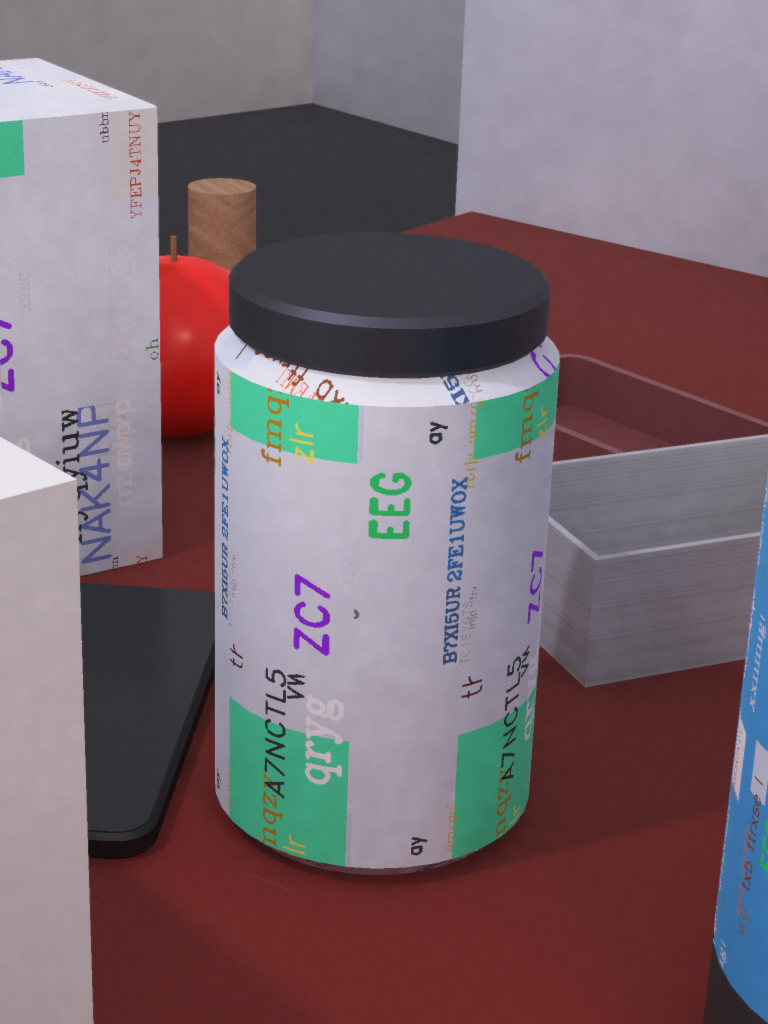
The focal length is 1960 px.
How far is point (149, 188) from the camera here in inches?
25.26

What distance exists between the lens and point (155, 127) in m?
0.635

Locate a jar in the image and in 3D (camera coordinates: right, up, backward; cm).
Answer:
[380,545], at (-0.1, -0.8, -47.3)

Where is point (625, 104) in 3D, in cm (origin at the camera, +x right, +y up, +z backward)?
(13.3, 22.5, -108.2)

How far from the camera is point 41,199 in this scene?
62.2 cm

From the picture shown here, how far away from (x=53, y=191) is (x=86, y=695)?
162 mm

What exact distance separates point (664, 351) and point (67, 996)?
0.635m

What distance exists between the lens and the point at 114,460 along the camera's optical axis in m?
0.670

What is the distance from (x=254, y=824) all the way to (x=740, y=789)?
0.528ft

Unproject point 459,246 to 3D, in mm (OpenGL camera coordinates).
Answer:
(20, 70, -516)

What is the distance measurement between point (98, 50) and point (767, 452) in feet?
12.190

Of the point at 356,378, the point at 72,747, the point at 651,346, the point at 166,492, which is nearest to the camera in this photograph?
the point at 72,747

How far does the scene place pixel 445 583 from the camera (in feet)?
1.574

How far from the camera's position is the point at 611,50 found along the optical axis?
1.078 meters

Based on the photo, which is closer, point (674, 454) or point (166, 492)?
point (674, 454)

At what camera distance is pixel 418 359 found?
45.9cm

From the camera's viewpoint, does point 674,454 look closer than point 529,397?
No

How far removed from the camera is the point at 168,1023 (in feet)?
1.499
